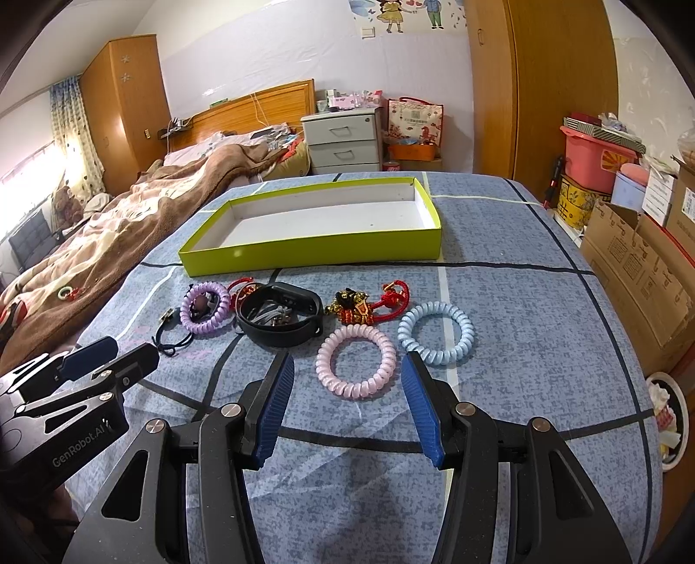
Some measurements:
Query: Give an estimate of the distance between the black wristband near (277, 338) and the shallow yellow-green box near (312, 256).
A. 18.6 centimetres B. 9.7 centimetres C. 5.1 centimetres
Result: B
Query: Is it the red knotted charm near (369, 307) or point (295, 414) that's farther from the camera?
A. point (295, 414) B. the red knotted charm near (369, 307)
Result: B
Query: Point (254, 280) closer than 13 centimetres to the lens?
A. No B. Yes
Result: A
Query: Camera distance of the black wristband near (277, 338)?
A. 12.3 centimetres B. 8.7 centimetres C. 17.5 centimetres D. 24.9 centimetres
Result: C
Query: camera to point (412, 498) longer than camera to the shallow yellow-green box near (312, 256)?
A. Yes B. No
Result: B
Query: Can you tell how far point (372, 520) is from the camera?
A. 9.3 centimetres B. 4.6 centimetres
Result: A
